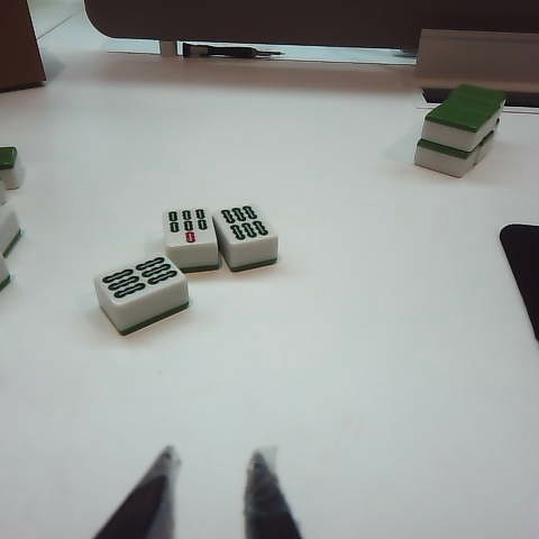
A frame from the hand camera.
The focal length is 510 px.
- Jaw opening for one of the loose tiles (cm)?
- 3.1 centimeters.
